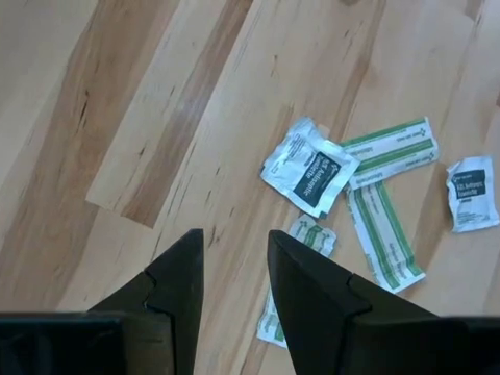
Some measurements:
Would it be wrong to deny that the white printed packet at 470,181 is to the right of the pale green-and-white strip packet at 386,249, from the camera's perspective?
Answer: Yes
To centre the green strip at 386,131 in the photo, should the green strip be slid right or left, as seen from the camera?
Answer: Left
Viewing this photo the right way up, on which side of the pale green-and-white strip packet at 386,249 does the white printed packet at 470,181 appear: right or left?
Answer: Right
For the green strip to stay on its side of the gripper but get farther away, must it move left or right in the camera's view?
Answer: Right
